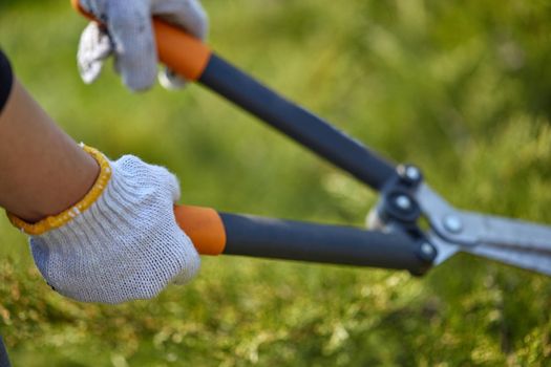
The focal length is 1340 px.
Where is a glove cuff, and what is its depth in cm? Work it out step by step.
Pixel: (72, 209)
Opposite edges: (27, 234), (110, 167)
Size in the image = √((110 - 27)² + (234 - 167)²) = 107 px
True size ≈ 7.4 cm
Depth = focal length · true size / size in the image = 1340 · 7.4 / 107 = 92.7 cm
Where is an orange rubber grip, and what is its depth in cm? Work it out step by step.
Pixel: (203, 228)
Opposite edges: (181, 206), (223, 251)
Size in the image = √((223 - 181)² + (251 - 206)²) = 62 px
True size ≈ 4.7 cm
Depth = focal length · true size / size in the image = 1340 · 4.7 / 62 = 101.6 cm
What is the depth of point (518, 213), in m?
1.46
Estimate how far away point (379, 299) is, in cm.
130.7
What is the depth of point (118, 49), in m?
1.21
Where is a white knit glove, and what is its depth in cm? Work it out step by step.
Pixel: (121, 241)
Opposite edges: (51, 285), (177, 199)
Size in the image = √((177 - 51)² + (285 - 199)²) = 153 px
True size ≈ 10.9 cm
Depth = focal length · true size / size in the image = 1340 · 10.9 / 153 = 95.5 cm
